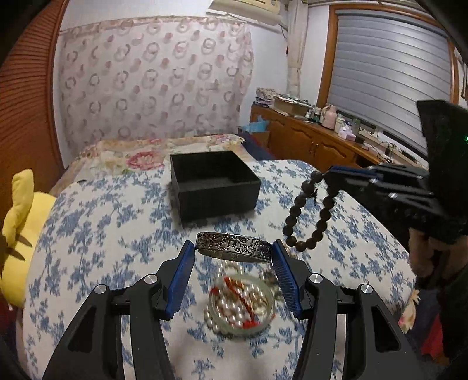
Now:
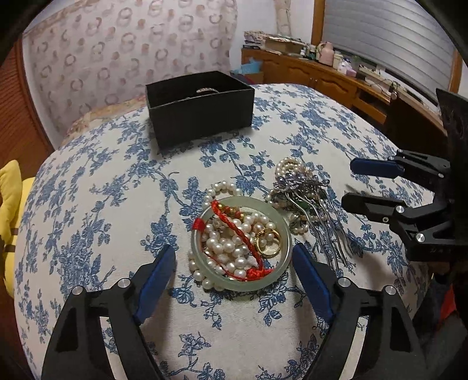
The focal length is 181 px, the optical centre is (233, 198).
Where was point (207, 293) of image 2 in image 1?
[215, 335]
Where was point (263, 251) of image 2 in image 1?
[255, 311]
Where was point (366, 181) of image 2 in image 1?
[341, 260]
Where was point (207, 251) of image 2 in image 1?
[218, 308]
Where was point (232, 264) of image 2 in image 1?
[233, 318]
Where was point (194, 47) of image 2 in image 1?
[208, 97]
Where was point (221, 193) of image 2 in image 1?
[229, 267]
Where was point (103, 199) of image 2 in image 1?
[132, 254]
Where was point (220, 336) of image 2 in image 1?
[222, 362]
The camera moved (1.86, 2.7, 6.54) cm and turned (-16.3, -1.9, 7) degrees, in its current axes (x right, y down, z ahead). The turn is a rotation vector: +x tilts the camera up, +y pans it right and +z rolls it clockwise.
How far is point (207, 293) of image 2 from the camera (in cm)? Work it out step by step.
Same point in image 1: (215, 335)
Lens distortion: too large to triangulate
Depth ≈ 10.8 cm
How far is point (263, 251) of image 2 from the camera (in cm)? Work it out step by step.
Same point in image 1: (255, 311)
Lens distortion: too large to triangulate
Depth ≈ 12.8 cm
